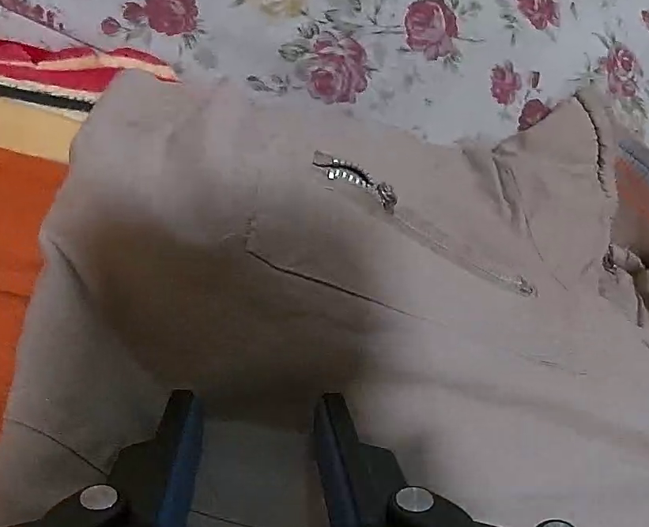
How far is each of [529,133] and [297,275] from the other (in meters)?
0.14

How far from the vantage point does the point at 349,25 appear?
0.19 meters

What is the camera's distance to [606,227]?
21.3cm

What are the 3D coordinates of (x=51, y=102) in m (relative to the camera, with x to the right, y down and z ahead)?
(-0.105, -0.065, 0.162)

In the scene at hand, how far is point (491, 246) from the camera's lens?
17.6 cm

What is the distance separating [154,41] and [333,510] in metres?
0.19

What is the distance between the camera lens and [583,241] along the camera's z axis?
0.680ft

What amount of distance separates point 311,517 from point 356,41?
179 millimetres

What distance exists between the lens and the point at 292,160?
15.1 cm

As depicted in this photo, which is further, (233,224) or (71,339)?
(233,224)

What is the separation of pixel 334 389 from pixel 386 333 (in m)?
0.02

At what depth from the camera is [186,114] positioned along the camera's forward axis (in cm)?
15.2

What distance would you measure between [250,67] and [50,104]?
0.08 m

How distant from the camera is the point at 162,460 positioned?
8.4 centimetres

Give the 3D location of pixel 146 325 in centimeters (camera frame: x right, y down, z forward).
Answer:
(-4.5, 1.6, 11.7)

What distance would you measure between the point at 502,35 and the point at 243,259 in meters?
0.16

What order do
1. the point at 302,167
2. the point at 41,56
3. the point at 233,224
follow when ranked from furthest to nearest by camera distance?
the point at 41,56 > the point at 302,167 > the point at 233,224

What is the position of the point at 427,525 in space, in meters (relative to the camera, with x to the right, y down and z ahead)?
(0.018, 0.042, 0.070)

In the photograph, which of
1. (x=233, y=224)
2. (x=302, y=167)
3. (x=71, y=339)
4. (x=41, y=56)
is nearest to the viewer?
(x=71, y=339)

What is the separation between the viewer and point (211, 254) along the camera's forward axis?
4.91 inches

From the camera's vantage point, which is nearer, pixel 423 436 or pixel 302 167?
pixel 423 436

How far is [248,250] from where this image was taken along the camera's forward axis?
0.13 m
